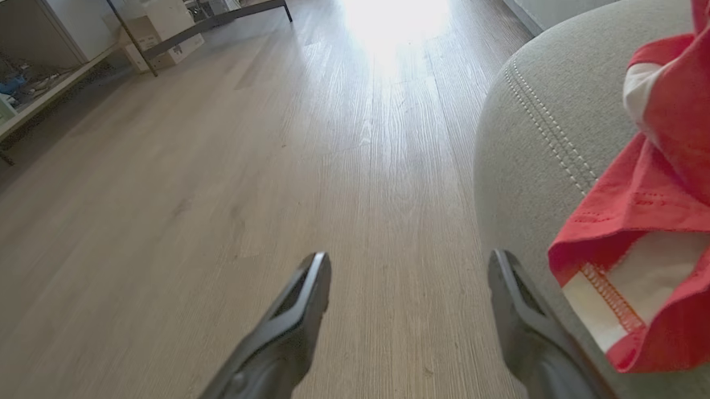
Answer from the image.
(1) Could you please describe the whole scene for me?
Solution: The view looks across a wood-look floor with bright light reflecting off its far end, and two dark gripper fingers show at the bottom. On the right, a red and white piece of fabric hangs over a rounded grey upholstered piece with a stitched seam. At the upper left there are thin dark metal legs, a low shelf with some items on it, and pale boxes.
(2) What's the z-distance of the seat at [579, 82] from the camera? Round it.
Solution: Relative to the camera, the seat at [579, 82] sits at a depth of 22 centimeters.
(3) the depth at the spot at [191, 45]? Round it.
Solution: The spot at [191, 45] appears at a camera distance of 219 centimeters.
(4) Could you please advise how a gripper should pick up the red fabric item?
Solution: Pinch a loose fold or hanging edge of the fabric gently and lift it slowly so it doesn't snag.
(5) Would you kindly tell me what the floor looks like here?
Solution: The floor has a greyish-brown wood-look finish with visible grain.
